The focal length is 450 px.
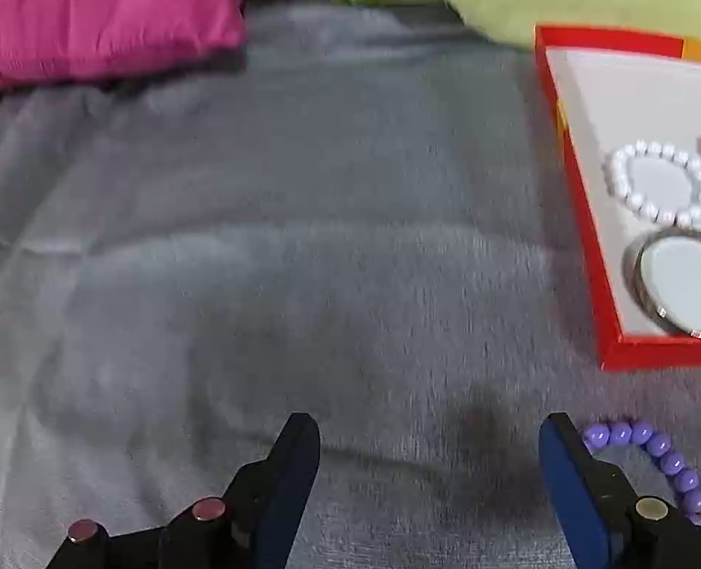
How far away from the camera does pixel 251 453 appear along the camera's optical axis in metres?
0.164

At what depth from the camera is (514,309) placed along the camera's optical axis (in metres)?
0.179

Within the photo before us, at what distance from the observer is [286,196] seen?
24.8cm

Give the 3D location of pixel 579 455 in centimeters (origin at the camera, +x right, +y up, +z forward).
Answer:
(4.9, -3.8, 8.4)

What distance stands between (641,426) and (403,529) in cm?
9.4

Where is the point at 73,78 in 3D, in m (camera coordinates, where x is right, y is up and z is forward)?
(-0.292, 0.209, 0.360)

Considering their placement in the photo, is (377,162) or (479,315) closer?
(479,315)

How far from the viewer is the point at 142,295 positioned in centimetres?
23.0

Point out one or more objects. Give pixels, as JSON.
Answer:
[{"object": "purple bracelet", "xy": [660, 456]}]

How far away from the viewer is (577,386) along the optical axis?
153 mm

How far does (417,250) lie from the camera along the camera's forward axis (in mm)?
206

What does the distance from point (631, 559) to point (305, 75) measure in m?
0.393

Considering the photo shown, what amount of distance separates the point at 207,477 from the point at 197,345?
63mm

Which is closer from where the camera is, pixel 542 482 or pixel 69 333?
pixel 542 482

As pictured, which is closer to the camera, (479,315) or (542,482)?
(542,482)

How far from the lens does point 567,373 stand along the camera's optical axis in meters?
0.157

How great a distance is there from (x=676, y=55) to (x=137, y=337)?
0.423 meters

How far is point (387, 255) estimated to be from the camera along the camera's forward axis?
0.208 metres
